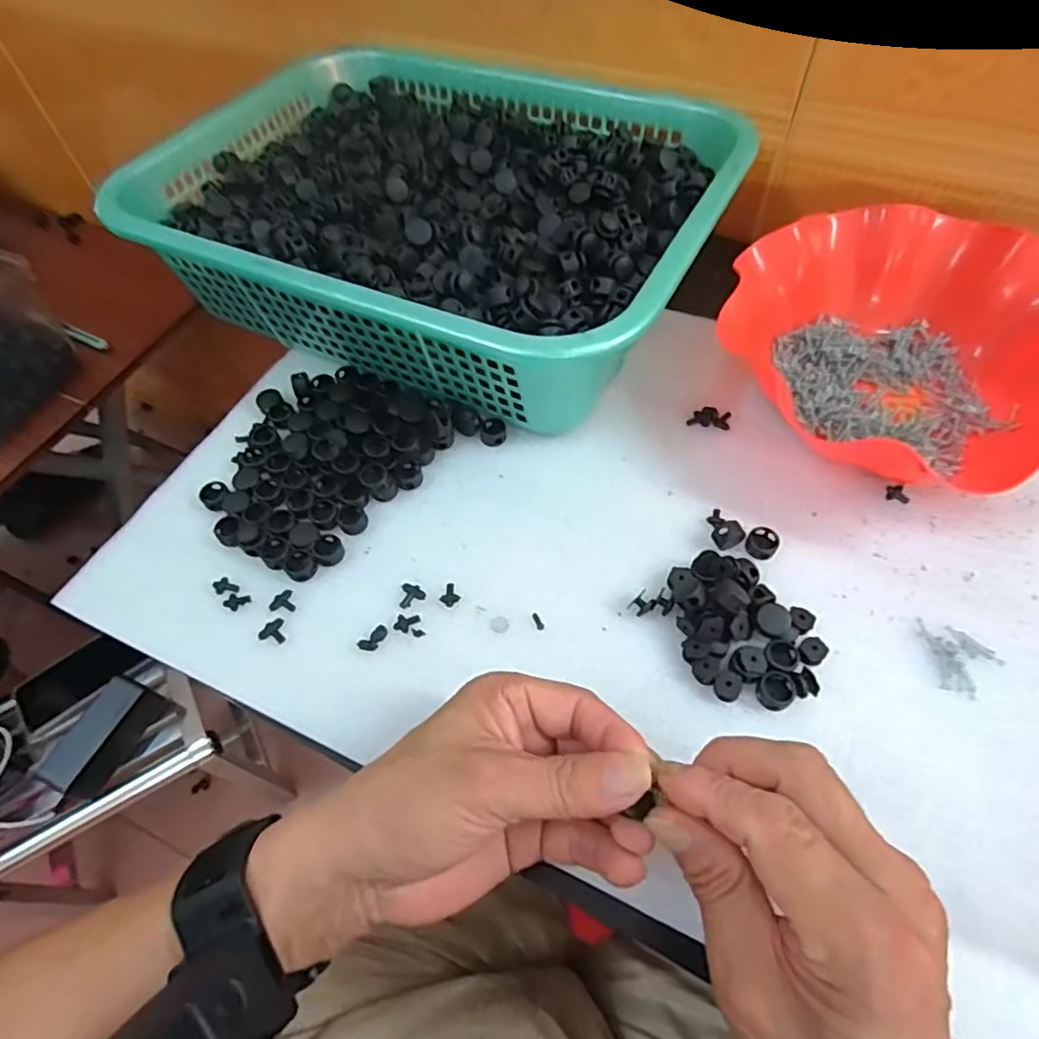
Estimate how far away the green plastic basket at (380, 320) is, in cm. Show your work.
Endpoints: (117, 168), (632, 350)
Physical size ≈ 39.6 cm
Size in pixels = √((632 − 117)² + (350 − 168)²) = 546 px
Focal length ≈ 630 px
Depth = focal length × physical size / size in pixels = 630 × 39.6 / 546 = 45.7 cm
